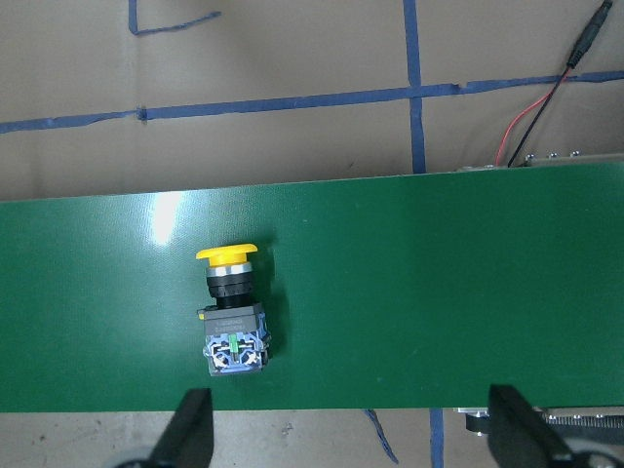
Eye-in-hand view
left-right and up-down from the gripper axis to the yellow-capped button (centimetres; count right and down as positive)	[-6.6, -3.1]
